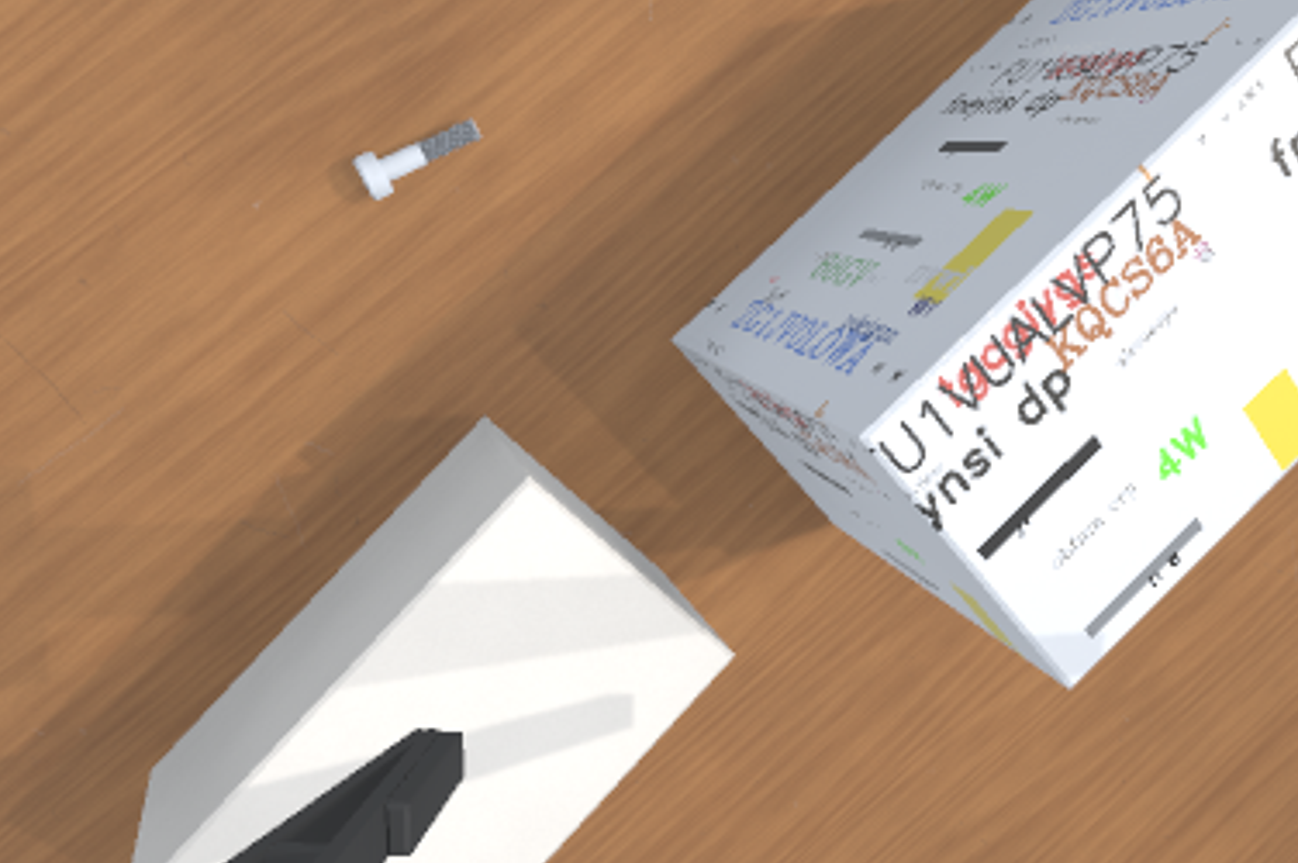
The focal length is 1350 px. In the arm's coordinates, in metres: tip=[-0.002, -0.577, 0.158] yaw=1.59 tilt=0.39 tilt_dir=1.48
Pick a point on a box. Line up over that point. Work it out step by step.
Box: pixel (453, 650)
Spot straight below the gripper: (657, 494)
Offset right in the image ≈ -0.046 m
Offset up in the image ≈ -0.010 m
Image right, in the arm's axes = (cos(yaw), sin(yaw)) = (cos(1.59), sin(1.59)) = (-0.019, 1.000)
Image up, in the arm's axes = (-sin(yaw), cos(yaw)) = (-1.000, -0.019)
Move = offset right * image right + offset up * image up = -0.046 * (-0.019, 1.000) + (-0.010) * (-1.000, -0.019) = (0.011, -0.046) m
New position = tip + move = (-0.002, -0.577) + (0.011, -0.046) = (0.009, -0.623) m
Distance to move = sqrt(0.011^2 + (-0.046)^2) = 0.047 m
Lined up already (within 0.02 m)? 0.047 >= 0.02, so no
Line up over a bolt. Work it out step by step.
Bolt: pixel (412, 157)
Spot straight below the gripper: (657, 494)
Offset right in the image ≈ -0.045 m
Offset up in the image ≈ 0.064 m
Image right, in the arm's axes = (cos(yaw), sin(yaw)) = (cos(1.59), sin(1.59)) = (-0.019, 1.000)
Image up, in the arm's axes = (-sin(yaw), cos(yaw)) = (-1.000, -0.019)
Move = offset right * image right + offset up * image up = -0.045 * (-0.019, 1.000) + 0.064 * (-1.000, -0.019) = (-0.063, -0.046) m
New position = tip + move = (-0.002, -0.577) + (-0.063, -0.046) = (-0.065, -0.623) m
Distance to move = sqrt((-0.063)^2 + (-0.046)^2) = 0.078 m
Lined up already (within 0.02 m)? 0.078 >= 0.02, so no
